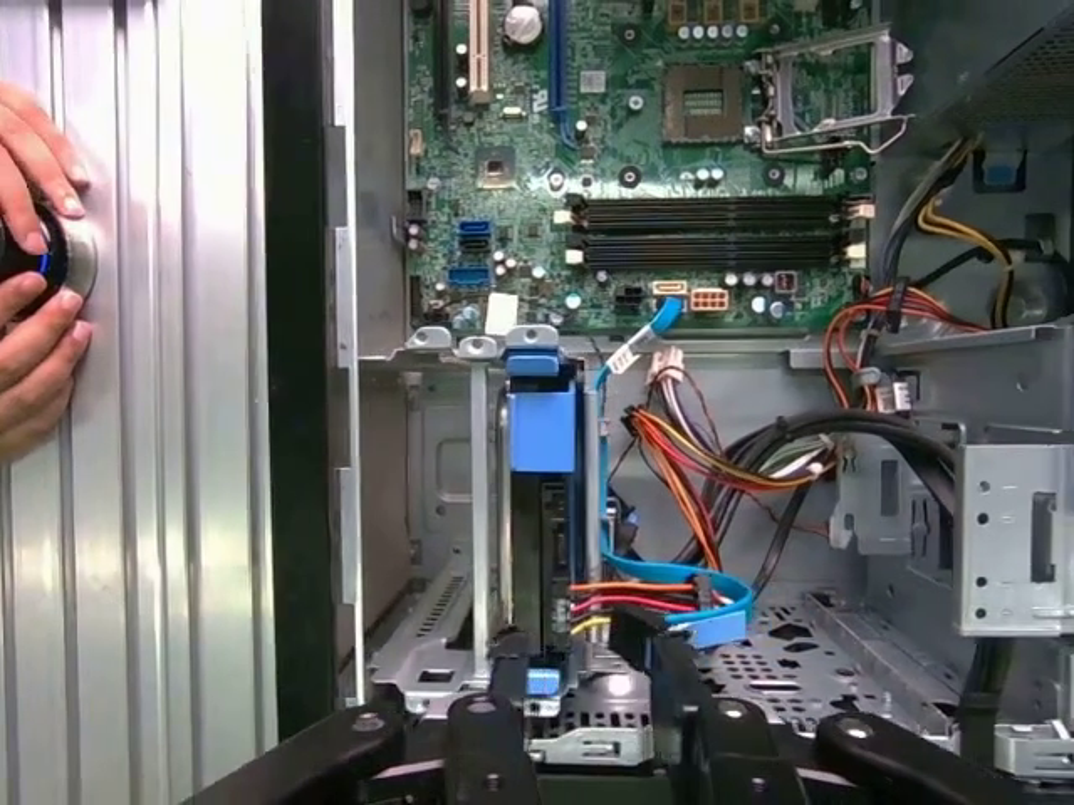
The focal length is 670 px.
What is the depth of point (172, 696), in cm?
39.7
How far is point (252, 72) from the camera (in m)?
0.381
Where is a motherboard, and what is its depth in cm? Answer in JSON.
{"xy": [594, 180], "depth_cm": 35.3}
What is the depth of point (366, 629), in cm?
27.7
